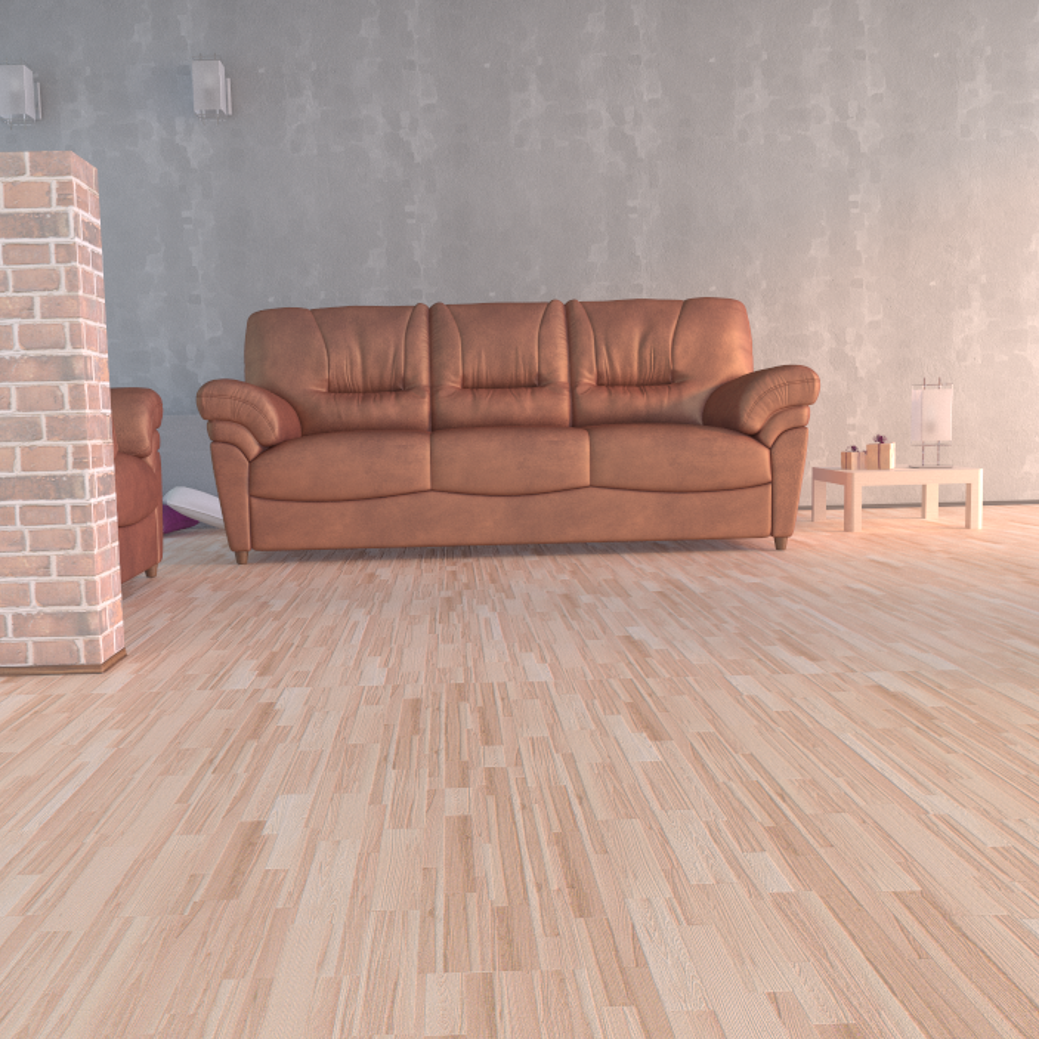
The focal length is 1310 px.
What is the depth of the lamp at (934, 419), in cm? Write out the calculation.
Endpoints: (940, 384), (937, 465)
Real size ≈ 33.6 cm
Apparent size = √((940 - 937)² + (465 - 384)²) = 81 px
Depth = focal length · real size / apparent size = 1310 · 33.6 / 81 = 543.4 cm
